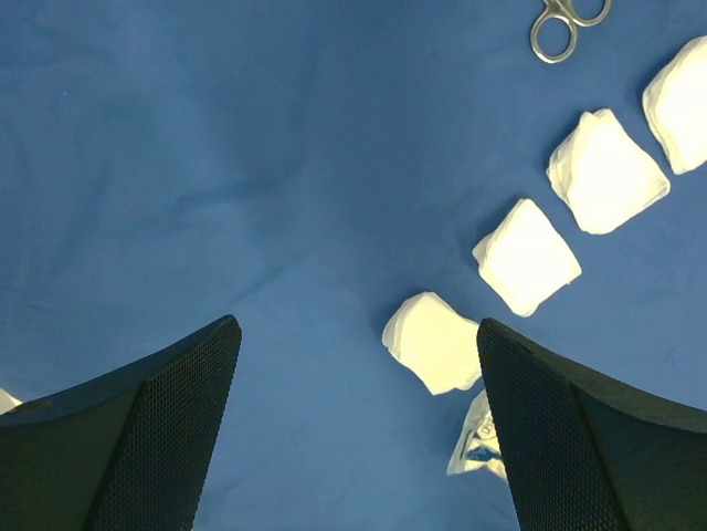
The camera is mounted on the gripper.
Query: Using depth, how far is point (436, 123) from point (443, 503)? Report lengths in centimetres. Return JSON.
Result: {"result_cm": 30.2}
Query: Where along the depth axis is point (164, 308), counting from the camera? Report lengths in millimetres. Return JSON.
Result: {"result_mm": 291}
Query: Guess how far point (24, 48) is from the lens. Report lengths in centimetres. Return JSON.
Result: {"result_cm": 23.7}
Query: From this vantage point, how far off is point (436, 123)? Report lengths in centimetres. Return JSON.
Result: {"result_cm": 26.5}
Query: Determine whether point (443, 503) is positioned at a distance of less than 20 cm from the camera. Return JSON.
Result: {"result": false}
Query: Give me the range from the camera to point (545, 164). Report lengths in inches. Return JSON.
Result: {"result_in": 10.9}
